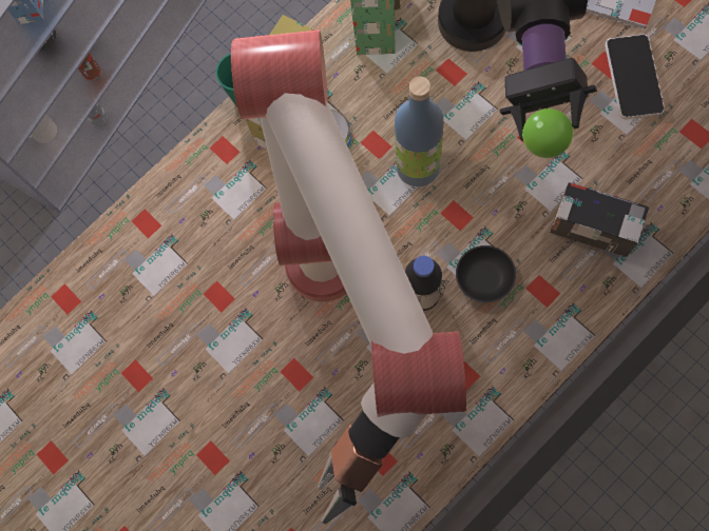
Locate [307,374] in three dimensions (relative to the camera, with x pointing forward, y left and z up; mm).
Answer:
(1503, 78, -180)

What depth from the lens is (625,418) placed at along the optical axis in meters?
2.379

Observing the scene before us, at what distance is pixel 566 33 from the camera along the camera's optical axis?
4.145 feet

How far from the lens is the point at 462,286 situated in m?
1.513

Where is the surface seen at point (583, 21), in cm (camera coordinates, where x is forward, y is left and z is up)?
(165.1, -40.9, 43.6)

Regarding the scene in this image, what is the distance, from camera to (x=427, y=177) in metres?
1.550

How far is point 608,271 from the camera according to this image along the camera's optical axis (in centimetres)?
152.2

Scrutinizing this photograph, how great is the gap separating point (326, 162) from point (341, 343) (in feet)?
1.695

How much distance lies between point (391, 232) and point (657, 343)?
68.0 centimetres

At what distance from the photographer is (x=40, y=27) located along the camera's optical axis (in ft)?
7.154

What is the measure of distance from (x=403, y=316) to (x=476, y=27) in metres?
0.750

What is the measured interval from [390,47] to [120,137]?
4.264ft

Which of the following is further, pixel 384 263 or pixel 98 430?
pixel 98 430

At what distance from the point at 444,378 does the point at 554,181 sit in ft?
2.086

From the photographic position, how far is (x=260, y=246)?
157.0 cm

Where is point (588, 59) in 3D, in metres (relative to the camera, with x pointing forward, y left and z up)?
(1.630, -0.411, 0.363)

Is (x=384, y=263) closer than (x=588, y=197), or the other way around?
(x=384, y=263)

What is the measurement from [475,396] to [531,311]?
0.169 metres

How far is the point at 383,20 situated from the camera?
154.8cm

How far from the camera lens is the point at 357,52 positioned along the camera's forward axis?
164.9 cm
